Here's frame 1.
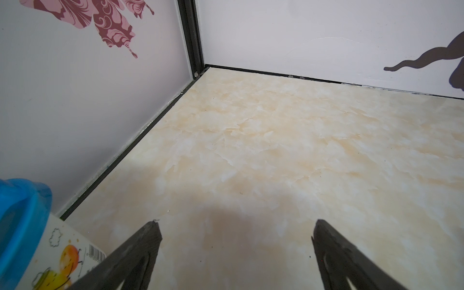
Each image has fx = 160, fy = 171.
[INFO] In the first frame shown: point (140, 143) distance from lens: 25.5cm
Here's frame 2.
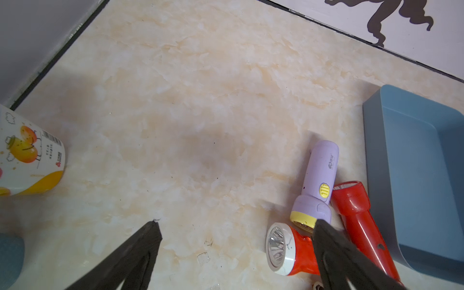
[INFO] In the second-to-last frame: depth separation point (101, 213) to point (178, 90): 23.5cm
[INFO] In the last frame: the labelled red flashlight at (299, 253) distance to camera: 16.8cm
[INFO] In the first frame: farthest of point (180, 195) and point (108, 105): point (108, 105)
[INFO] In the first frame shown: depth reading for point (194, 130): 26.8cm
